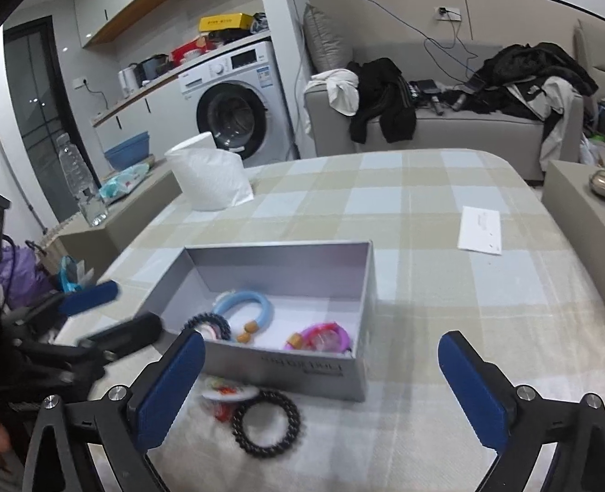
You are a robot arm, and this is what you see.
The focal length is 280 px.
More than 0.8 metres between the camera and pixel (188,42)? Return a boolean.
true
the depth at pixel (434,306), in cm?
21.1
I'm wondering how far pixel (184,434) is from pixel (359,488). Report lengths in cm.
13.4
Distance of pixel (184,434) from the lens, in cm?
16.6
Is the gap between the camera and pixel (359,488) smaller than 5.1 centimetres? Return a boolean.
false
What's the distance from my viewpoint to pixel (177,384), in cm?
8.0
